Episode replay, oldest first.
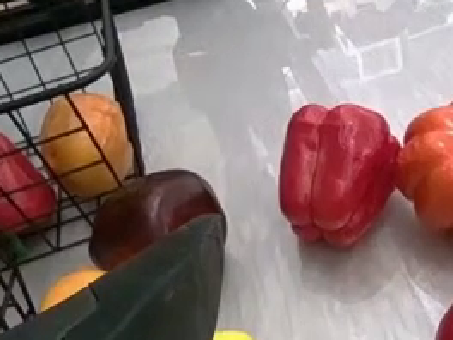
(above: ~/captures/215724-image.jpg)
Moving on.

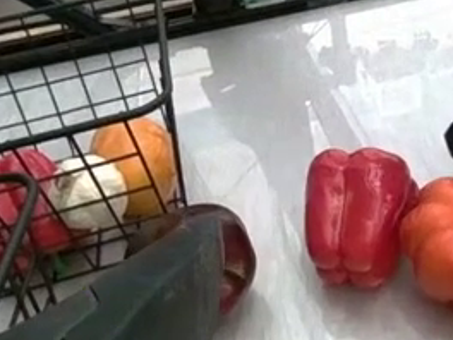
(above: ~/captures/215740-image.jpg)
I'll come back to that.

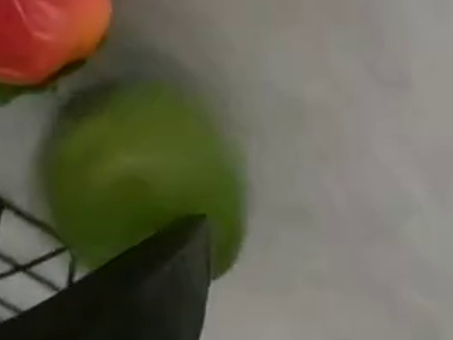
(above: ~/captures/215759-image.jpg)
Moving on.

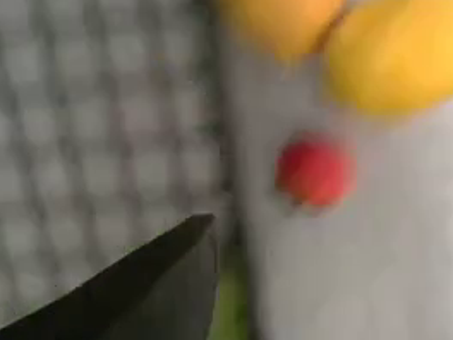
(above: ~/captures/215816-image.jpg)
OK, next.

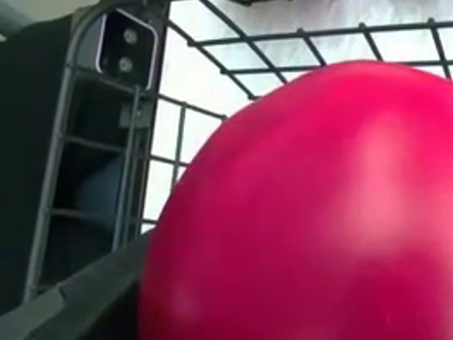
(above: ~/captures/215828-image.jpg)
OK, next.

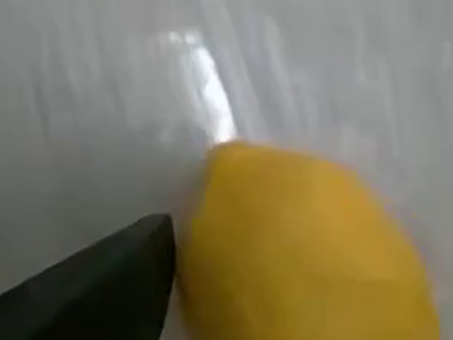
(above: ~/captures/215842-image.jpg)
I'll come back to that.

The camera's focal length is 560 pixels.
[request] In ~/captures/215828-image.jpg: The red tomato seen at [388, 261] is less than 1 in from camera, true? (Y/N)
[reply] N
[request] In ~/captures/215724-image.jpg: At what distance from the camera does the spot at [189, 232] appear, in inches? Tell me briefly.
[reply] It's 4 in away.
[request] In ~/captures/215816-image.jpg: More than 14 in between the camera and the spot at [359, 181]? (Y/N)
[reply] N
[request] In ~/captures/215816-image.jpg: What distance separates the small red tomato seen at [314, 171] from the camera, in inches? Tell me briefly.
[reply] It's about 9 in away.
